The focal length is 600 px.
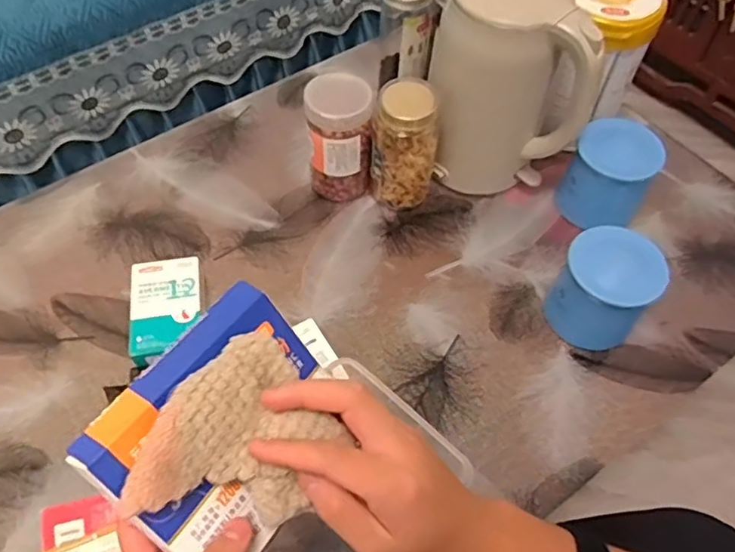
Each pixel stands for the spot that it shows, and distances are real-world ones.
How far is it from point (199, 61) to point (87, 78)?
245 mm

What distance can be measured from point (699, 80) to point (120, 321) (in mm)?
1458

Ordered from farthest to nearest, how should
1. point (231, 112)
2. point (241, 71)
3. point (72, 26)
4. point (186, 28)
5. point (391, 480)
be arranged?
point (241, 71)
point (186, 28)
point (72, 26)
point (231, 112)
point (391, 480)

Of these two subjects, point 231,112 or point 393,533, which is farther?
point 231,112

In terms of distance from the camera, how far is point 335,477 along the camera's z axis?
0.313 m

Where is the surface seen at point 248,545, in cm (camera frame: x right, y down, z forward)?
(-6.8, 15.4, 33.1)

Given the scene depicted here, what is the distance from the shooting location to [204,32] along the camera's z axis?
129.5cm

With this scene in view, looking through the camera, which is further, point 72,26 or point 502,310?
point 72,26

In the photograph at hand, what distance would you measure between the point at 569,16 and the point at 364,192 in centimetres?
31.3

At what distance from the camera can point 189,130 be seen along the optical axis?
0.872m

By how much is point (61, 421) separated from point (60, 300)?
0.159 m

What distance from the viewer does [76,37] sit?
1.137m

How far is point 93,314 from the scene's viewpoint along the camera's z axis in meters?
0.692

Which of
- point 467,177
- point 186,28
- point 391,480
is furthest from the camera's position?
point 186,28

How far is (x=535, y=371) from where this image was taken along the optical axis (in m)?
0.669

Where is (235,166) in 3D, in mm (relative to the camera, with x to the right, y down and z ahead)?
(-183, -149, 832)

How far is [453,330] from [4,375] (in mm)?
504

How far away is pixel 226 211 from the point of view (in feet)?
2.588

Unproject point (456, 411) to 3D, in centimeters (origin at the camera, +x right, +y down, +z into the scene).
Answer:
(9.7, 14.7, 64.2)

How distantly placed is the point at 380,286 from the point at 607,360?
0.908 feet

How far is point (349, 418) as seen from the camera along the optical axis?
33.0cm

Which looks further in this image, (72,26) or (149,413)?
(72,26)

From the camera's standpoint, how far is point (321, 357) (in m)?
0.644
